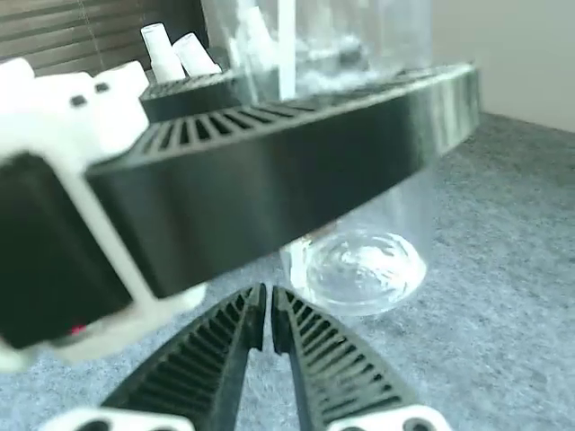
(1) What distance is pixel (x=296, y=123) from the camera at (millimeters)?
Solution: 58 mm
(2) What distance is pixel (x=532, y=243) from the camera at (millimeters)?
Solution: 296 mm
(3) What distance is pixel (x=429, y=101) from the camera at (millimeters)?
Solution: 65 mm
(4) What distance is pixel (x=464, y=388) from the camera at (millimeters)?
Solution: 219 mm
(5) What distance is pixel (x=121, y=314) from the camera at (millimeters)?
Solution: 67 mm
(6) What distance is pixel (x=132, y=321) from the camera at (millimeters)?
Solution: 68 mm
